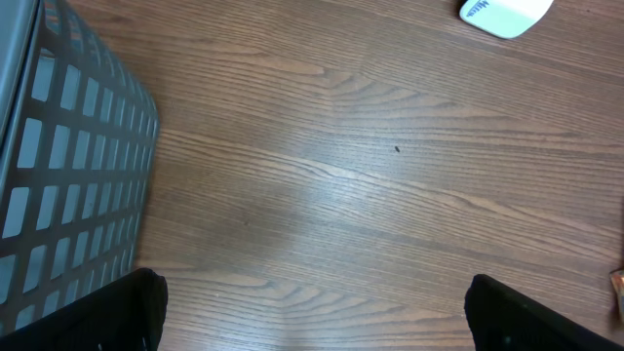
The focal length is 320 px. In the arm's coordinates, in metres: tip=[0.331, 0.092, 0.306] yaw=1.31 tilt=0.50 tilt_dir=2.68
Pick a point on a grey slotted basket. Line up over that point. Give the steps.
Grey slotted basket: at (79, 131)
Where the gripper would land: (287, 210)
Gap right in the picture ≈ -0.143 m
Gap up in the picture ≈ 0.067 m
Picture right, in the arm's axes = (cos(yaw), sin(yaw)) = (cos(1.31), sin(1.31)) = (0.258, 0.966)
Picture up, in the arm's axes = (-sin(yaw), cos(yaw)) = (-0.966, 0.258)
Move = gap right × picture right + gap up × picture up = -0.143 × (0.258, 0.966) + 0.067 × (-0.966, 0.258) = (-0.102, -0.121) m
New position = tip + move = (0.331, 0.092) + (-0.102, -0.121) = (0.229, -0.029) m
Length of the move = √((-0.102)² + (-0.121)²) = 0.158 m
Lined up before moving (within 0.02 m)? 0.158 ≥ 0.02, so no
